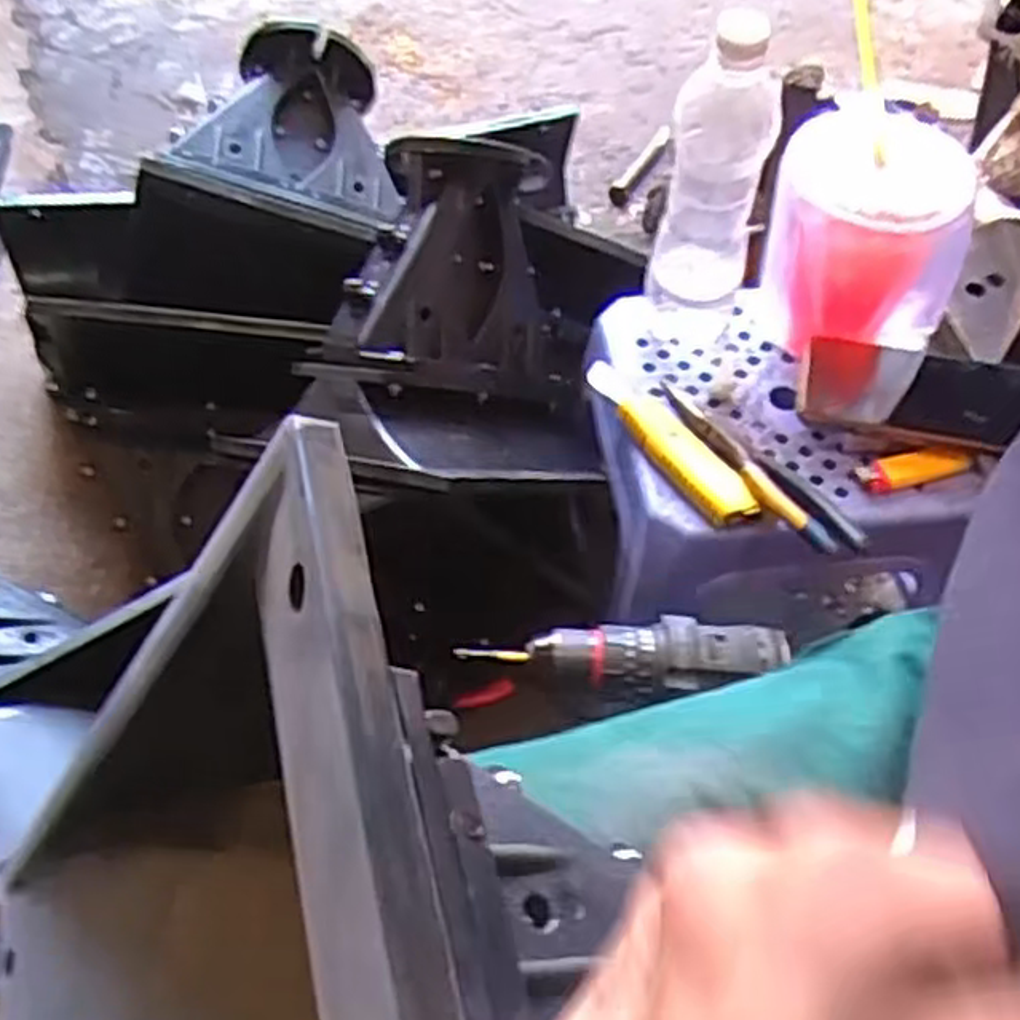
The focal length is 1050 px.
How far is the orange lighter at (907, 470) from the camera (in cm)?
67.2
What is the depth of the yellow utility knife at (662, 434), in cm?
67.6
